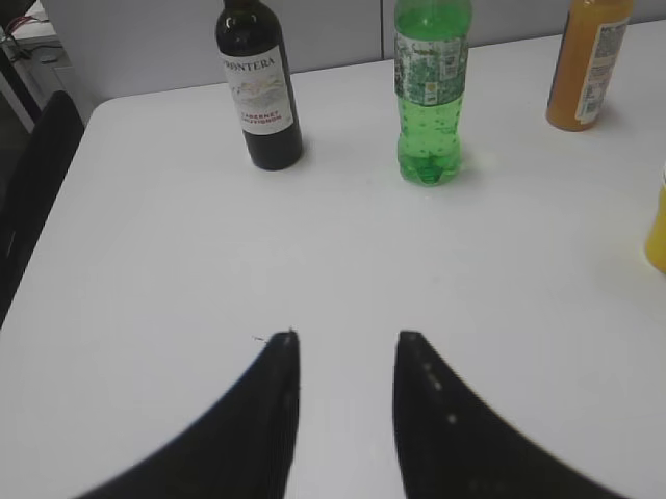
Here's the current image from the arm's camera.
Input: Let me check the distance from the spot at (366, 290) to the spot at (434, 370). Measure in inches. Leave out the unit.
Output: 13
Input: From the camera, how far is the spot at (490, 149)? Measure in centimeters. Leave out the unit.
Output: 56
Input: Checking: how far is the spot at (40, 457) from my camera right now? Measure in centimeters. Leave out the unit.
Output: 36
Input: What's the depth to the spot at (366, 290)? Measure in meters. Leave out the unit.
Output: 0.44
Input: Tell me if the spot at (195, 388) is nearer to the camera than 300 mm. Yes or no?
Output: no
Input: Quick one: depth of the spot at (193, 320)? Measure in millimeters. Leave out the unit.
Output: 429
